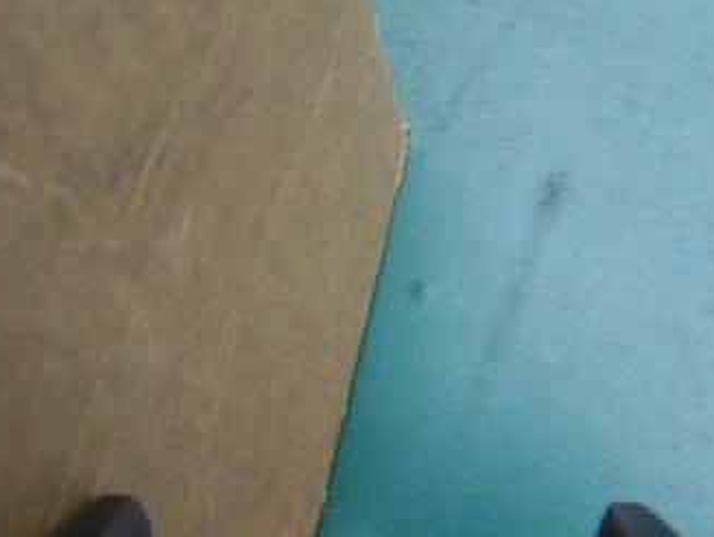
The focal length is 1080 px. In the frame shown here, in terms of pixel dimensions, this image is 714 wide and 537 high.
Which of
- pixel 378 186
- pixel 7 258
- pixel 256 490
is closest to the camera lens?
pixel 7 258

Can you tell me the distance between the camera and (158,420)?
0.13 meters

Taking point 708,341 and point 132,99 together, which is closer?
point 132,99

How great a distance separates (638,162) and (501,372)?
0.06 m

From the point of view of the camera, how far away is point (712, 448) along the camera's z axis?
0.23 m

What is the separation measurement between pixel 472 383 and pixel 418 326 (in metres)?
0.02

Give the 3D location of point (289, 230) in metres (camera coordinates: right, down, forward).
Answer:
(-0.010, -0.006, 0.166)

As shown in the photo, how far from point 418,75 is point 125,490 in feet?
0.50

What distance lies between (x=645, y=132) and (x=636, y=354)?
51mm

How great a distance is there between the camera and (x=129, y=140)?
0.346 ft

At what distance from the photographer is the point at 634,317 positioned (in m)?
0.24

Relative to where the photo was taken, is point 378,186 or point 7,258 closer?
point 7,258

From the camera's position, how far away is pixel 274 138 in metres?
0.15

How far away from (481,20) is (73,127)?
6.94 inches

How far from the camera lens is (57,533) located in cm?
10.8

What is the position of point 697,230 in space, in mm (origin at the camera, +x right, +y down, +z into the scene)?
(76, -8, 241)

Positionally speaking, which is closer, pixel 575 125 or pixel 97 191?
pixel 97 191

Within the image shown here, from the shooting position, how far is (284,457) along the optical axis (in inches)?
7.78

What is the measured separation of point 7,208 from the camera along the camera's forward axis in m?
0.09

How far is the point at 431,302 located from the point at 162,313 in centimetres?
12.8

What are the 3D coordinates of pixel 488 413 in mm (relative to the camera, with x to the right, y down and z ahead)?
(29, 32, 240)

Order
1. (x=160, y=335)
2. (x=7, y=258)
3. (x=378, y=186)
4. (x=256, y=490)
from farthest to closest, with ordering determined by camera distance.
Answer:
1. (x=378, y=186)
2. (x=256, y=490)
3. (x=160, y=335)
4. (x=7, y=258)

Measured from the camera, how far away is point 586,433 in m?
0.24
